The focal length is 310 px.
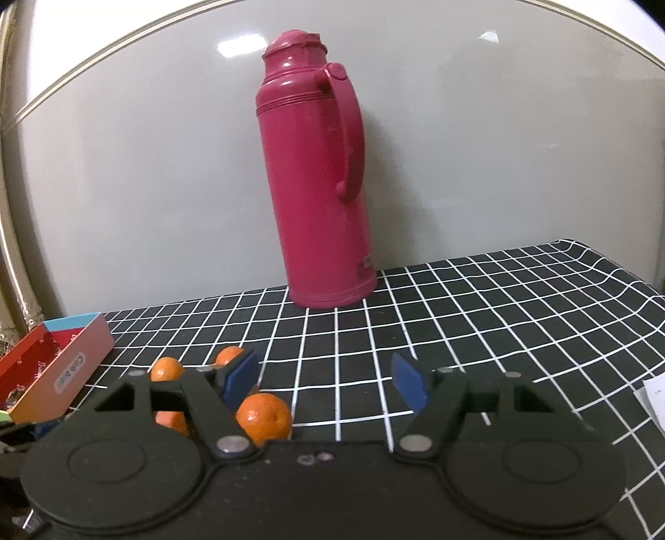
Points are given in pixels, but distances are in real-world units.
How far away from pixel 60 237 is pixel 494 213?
0.917 meters

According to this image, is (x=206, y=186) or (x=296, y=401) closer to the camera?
(x=296, y=401)

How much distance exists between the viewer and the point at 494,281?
0.400 metres

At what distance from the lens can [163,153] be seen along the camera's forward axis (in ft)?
1.505

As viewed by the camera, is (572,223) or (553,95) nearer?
(553,95)

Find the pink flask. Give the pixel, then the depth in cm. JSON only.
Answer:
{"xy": [318, 195], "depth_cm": 36.5}

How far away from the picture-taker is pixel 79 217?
498 mm

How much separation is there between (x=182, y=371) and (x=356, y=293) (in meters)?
0.242

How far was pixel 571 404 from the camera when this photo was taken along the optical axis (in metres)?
0.176

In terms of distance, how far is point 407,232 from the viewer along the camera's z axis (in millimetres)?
506

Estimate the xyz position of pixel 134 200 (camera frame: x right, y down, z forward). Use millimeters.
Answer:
(-359, -152, 489)

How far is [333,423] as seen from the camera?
0.757 feet

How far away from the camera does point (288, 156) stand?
1.159 ft

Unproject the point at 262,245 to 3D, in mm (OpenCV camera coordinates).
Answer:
(-105, -61, 518)

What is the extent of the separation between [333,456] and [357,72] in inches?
20.42

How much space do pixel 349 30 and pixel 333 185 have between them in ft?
0.987

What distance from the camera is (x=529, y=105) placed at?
410 mm

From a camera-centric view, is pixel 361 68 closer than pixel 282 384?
No
